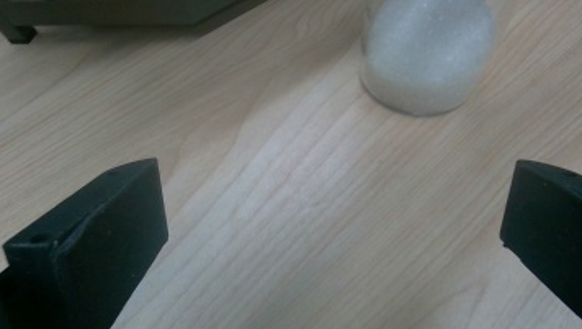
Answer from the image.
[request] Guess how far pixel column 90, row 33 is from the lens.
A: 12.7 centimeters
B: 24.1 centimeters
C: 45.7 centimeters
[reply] B
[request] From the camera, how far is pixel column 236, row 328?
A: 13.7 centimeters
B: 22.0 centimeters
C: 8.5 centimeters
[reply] A
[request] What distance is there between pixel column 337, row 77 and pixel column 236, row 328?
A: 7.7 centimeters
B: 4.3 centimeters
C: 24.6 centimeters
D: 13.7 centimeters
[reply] D
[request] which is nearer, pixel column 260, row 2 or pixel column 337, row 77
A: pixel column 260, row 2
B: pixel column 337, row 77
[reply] B
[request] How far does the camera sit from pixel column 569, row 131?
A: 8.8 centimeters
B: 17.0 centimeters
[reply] B
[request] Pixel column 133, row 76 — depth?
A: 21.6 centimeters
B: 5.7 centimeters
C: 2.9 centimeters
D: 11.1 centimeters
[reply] A
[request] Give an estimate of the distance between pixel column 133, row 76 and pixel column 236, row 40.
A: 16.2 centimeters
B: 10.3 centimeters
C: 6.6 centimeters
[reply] C
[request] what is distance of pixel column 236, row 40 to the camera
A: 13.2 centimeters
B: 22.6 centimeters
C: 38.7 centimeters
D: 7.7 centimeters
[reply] B
